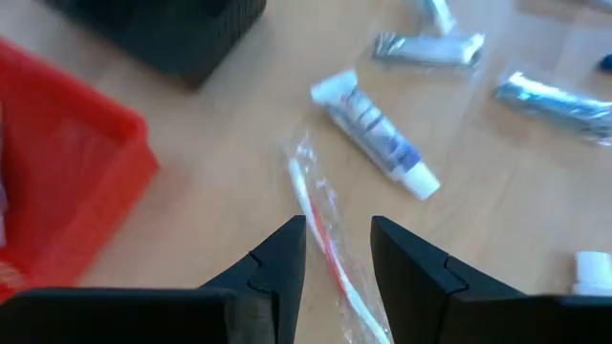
[INFO] the red toothbrush @ column 311, row 195 left-right offset (cm; use signs: + is right): -0.9
[INFO] end effector to the red toothbrush @ column 311, row 195 axial (cm): 8.6
